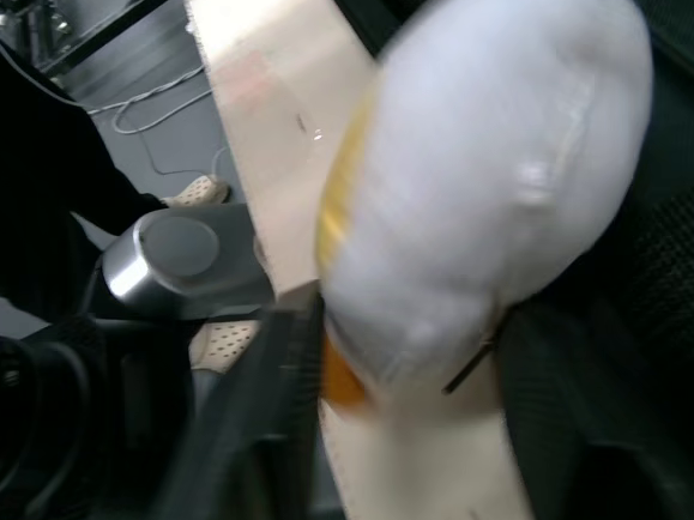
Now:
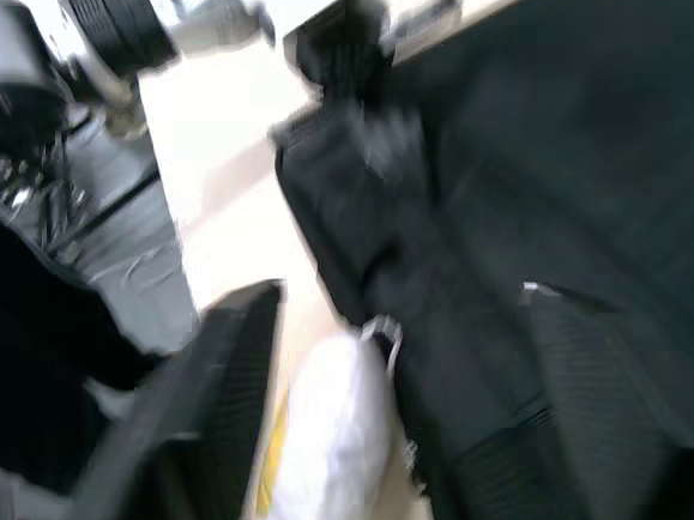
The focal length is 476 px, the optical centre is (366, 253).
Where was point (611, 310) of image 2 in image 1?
on the gripper
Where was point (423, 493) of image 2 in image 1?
moved
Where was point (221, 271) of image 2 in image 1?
[237, 2]
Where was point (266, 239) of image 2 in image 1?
out of view
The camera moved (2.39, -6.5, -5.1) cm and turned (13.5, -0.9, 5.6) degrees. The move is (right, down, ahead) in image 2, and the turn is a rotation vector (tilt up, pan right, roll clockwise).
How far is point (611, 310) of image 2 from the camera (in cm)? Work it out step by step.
Match in image 1: it moves with the camera, so can't triangulate
Depth ≈ 7.7 cm
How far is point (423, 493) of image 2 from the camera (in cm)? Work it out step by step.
Match in image 1: it moved, so can't triangulate
Depth ≈ 17.5 cm
